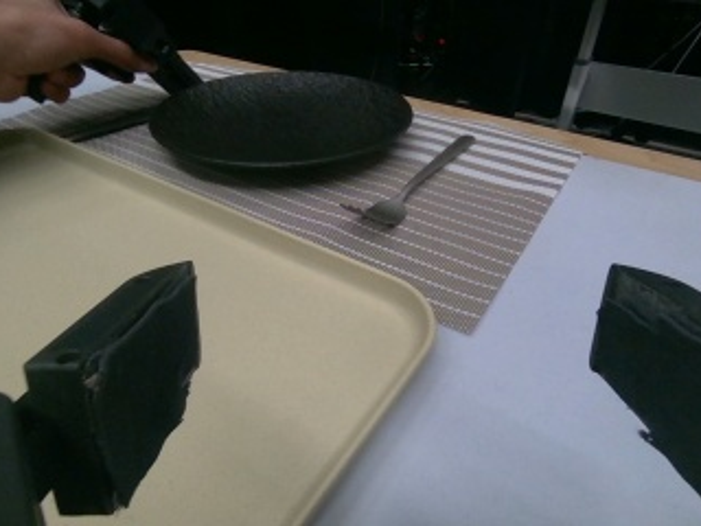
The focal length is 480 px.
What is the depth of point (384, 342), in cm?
21.1
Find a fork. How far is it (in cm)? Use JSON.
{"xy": [384, 213], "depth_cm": 29.8}
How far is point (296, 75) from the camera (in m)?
0.468
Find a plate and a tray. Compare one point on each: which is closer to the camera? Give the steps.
Plate: pixel (274, 119), depth ~ 40.6 cm
Tray: pixel (27, 222), depth ~ 28.5 cm
Depths: 28.5 < 40.6
Closer: tray
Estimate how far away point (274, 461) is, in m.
0.167
